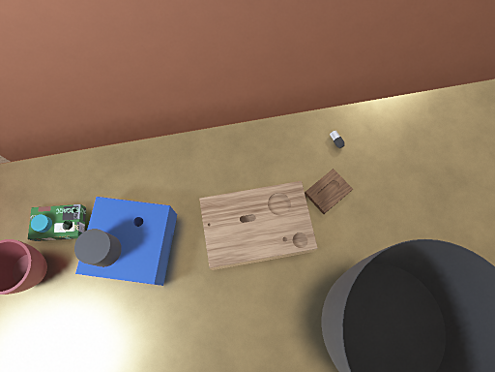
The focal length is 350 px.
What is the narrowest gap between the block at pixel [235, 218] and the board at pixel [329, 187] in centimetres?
0.9 centimetres
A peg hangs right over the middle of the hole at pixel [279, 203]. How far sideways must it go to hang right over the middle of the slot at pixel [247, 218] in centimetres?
5.7 centimetres
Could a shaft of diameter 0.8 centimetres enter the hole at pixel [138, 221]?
yes
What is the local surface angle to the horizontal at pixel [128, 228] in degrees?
0°
